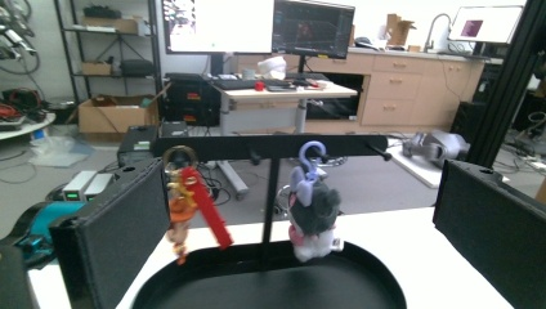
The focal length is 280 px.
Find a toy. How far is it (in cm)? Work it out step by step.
Pixel: (313, 200)
Edges: (289, 202), (340, 201)
Span in the image = √((340 - 289)² + (202 - 201)²) = 51 px
Actual span ≈ 5.8 cm
Depth = focal length · actual span / span in the image = 280 · 5.8 / 51 = 31.8 cm
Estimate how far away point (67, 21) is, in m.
2.472
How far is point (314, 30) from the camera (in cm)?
177.2
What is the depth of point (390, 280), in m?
0.343
